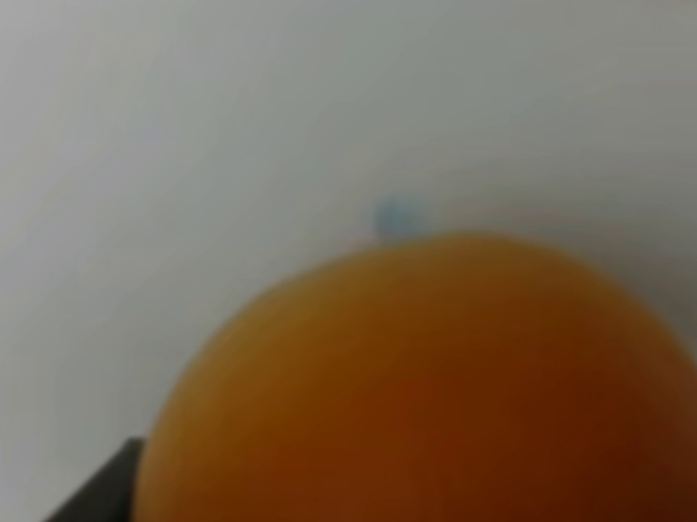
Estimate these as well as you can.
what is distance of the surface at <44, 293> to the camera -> 14 cm
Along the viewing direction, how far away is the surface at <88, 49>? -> 13 cm
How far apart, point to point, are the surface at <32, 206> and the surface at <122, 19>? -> 3 cm
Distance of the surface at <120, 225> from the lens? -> 14 cm
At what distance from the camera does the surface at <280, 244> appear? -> 14 cm
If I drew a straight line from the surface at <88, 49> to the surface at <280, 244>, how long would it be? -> 3 cm
